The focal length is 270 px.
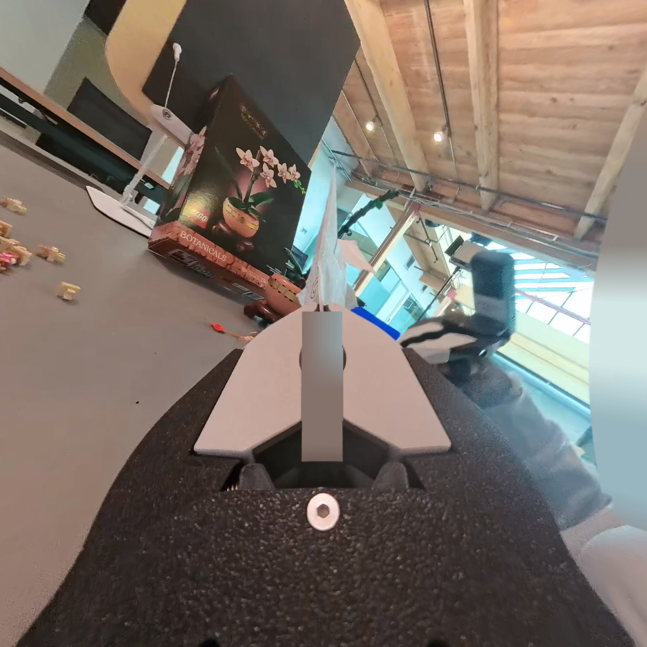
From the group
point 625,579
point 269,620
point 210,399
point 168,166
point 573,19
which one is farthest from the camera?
point 168,166

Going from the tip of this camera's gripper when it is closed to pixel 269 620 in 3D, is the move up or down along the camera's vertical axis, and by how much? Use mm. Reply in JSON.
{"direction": "down", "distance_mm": 51}

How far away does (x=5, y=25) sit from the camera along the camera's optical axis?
395.0 cm

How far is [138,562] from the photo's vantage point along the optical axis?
44mm

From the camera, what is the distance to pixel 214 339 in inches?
9.40

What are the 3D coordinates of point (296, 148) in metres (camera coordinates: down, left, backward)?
(-0.354, 0.056, -0.550)

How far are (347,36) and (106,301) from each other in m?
0.74

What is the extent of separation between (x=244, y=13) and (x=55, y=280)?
515mm

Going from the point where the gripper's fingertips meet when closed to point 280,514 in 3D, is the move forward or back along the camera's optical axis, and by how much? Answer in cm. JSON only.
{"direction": "back", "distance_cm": 9.5}

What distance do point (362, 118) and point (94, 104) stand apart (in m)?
3.99

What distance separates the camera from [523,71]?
2481mm

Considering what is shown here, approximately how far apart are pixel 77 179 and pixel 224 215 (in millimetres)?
304

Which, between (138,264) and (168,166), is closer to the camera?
(138,264)

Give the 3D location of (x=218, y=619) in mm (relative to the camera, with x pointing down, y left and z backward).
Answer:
(42, 15, -38)

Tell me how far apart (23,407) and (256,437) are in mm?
88

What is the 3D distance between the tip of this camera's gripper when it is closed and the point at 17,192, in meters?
0.32

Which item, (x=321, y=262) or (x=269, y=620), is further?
(x=321, y=262)

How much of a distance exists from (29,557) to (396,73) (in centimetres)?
459.3

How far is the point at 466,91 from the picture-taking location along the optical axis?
298.5 cm

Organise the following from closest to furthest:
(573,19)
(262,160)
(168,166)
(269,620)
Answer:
(269,620), (262,160), (573,19), (168,166)

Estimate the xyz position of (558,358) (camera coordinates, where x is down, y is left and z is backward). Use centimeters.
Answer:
(63.8, -426.0, -491.9)

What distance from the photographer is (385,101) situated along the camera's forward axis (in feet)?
11.29

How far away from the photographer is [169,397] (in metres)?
0.14

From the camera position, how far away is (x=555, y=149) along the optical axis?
292.3cm

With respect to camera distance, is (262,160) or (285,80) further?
(285,80)

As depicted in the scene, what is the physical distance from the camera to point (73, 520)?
0.07 metres

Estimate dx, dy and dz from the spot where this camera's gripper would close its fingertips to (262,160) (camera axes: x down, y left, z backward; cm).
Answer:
(-24.6, 9.6, -28.1)
